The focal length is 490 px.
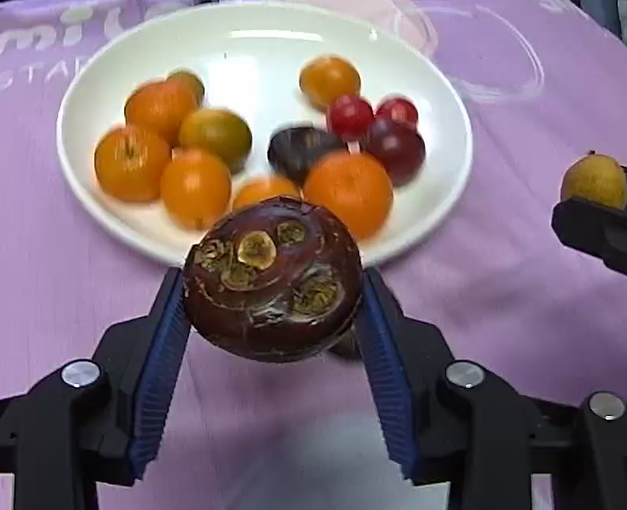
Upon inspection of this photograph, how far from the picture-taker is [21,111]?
29.1cm

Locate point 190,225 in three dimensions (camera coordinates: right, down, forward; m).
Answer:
(-0.062, -0.014, 0.244)

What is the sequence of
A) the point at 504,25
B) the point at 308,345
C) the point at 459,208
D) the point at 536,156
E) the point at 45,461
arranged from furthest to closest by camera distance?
the point at 504,25
the point at 536,156
the point at 459,208
the point at 308,345
the point at 45,461

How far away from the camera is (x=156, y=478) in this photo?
189 mm

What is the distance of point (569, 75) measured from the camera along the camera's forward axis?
386mm

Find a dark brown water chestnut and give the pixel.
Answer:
[275, 279]

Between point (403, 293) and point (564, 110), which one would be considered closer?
point (403, 293)

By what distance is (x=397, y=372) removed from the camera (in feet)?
0.285

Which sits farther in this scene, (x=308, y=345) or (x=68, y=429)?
(x=308, y=345)

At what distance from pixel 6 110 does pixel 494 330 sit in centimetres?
34.7

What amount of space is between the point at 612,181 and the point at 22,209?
29.1 centimetres

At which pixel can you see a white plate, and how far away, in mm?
[247,36], 352 mm

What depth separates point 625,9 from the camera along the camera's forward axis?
0.794 m

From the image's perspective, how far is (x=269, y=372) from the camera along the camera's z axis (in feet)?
0.734

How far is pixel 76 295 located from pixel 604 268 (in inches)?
12.17

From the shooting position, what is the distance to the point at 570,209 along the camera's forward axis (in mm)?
144

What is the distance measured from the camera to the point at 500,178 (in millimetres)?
312

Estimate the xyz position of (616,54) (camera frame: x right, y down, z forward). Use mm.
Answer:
(336, -197, 427)

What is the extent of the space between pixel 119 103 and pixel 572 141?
0.336 metres
